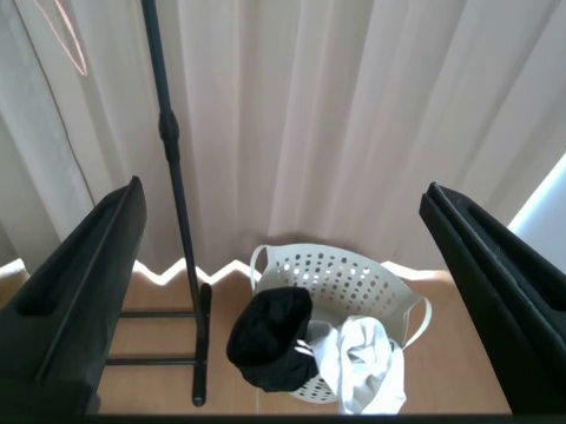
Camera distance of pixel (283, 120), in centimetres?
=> around 93.8 centimetres
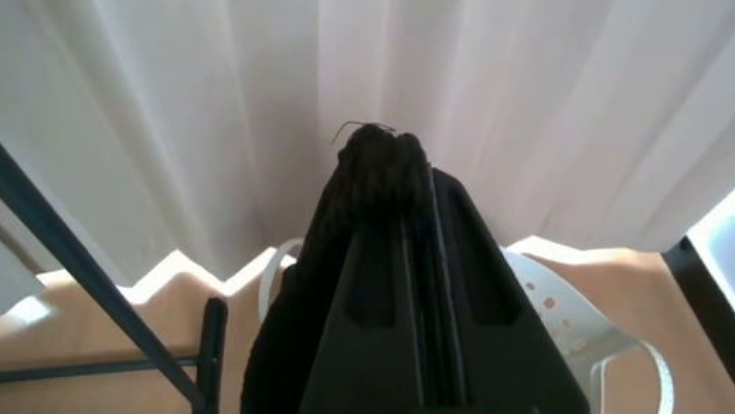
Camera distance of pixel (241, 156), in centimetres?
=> around 76.4 centimetres
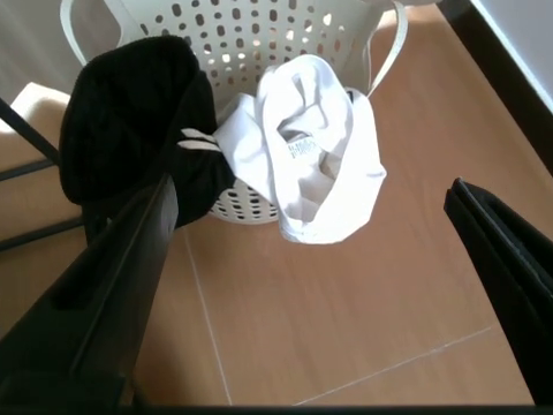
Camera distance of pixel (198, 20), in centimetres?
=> around 68.1 centimetres
